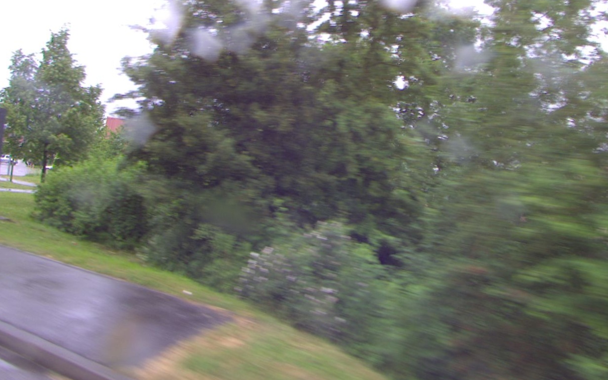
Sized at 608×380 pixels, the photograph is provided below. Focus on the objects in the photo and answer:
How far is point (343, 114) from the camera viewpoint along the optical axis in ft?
34.6

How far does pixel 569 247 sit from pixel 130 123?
9.05m

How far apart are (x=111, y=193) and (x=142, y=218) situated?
3.25ft

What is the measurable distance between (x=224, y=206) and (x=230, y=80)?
94.4 inches

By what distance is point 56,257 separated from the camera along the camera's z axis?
727 centimetres

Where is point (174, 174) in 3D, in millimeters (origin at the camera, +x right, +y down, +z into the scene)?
(-3037, -353, 11539)

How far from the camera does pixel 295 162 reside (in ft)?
40.5

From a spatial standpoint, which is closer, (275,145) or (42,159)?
(275,145)

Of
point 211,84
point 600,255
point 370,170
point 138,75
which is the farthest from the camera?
point 370,170

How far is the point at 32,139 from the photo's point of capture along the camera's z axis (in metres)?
18.9

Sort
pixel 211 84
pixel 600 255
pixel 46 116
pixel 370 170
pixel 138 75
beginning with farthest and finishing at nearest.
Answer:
1. pixel 46 116
2. pixel 370 170
3. pixel 211 84
4. pixel 138 75
5. pixel 600 255

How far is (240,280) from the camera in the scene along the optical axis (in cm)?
848

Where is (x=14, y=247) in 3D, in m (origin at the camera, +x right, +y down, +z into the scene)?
(-4.54, 0.88, 7.74)

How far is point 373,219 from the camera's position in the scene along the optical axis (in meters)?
10.9

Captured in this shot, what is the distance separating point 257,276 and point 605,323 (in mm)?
4425

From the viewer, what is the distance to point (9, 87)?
65.1ft

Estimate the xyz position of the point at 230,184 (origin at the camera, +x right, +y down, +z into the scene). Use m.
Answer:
(-1.43, -0.10, 9.56)

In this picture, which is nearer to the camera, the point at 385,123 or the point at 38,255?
the point at 38,255

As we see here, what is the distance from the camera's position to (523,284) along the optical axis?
420 centimetres

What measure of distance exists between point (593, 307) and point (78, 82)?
2001 centimetres

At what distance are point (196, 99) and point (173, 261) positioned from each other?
132 inches

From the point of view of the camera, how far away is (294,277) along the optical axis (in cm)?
684

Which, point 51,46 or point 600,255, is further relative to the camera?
point 51,46
